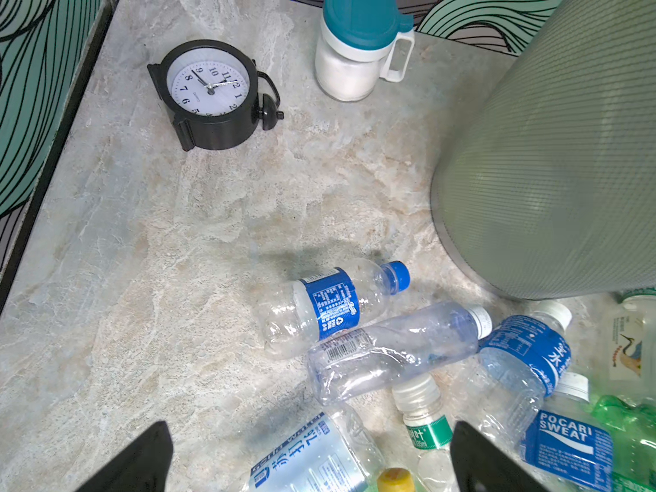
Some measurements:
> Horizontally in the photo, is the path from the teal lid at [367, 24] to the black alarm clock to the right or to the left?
left
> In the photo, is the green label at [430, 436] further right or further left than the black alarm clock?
right
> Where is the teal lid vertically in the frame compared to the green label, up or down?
up
